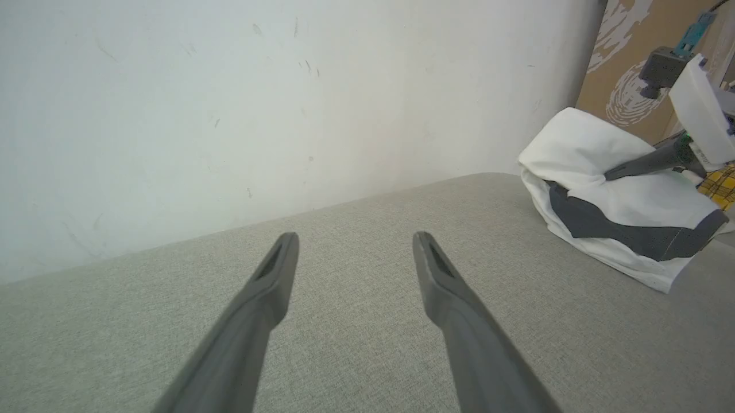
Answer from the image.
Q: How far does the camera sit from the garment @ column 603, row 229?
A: About 0.308 m
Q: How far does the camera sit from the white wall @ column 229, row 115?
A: About 0.450 m
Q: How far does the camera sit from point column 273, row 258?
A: About 0.087 m
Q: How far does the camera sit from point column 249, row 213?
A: About 0.530 m
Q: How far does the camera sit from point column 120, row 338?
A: About 0.211 m
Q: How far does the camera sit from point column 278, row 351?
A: About 0.198 m
